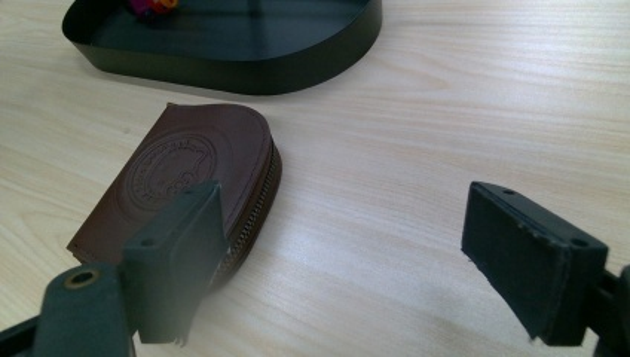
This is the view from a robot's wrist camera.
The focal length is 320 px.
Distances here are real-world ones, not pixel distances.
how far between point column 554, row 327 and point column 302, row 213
4.6in
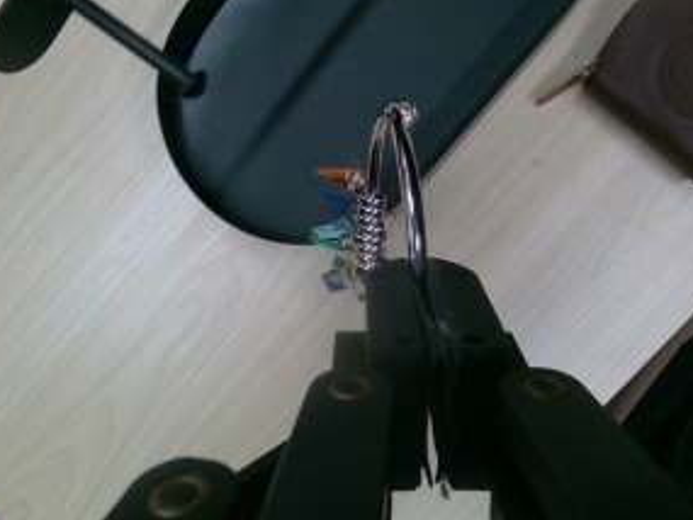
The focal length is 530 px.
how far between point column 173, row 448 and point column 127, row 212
6.1in
